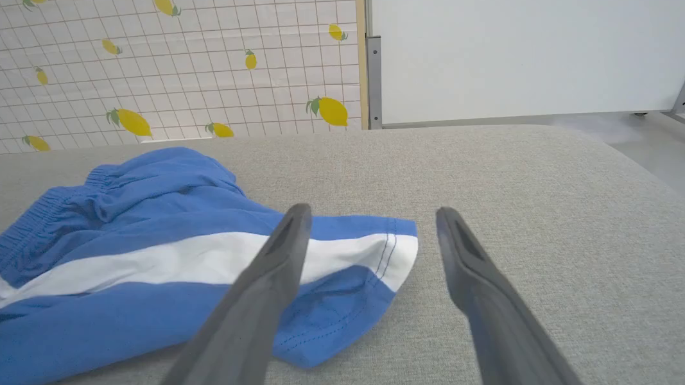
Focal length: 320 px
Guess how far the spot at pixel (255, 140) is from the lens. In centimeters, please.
43.6 cm

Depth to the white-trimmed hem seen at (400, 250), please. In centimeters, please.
17.5 cm

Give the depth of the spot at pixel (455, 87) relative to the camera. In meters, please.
1.031 m

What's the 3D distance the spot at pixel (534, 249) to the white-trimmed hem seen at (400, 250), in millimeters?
124 mm

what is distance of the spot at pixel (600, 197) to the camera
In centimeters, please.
27.8 cm

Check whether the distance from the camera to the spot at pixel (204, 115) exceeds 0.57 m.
yes

